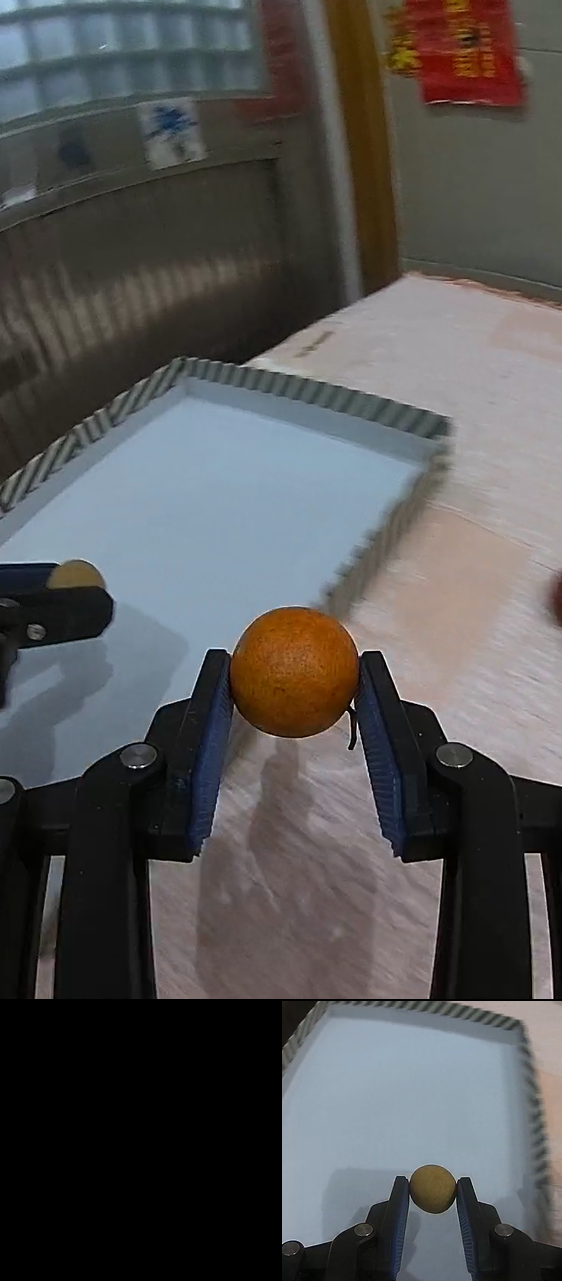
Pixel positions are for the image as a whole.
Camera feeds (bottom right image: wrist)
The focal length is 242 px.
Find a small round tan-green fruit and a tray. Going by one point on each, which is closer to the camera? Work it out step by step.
Small round tan-green fruit: pixel (433, 1189), depth ≈ 11.2 cm
Tray: pixel (534, 1091), depth ≈ 19.5 cm
Depths: 11.2 < 19.5
Closer to the camera: small round tan-green fruit
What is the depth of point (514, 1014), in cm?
31.0
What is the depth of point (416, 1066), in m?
0.228
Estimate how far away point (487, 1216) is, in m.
0.090
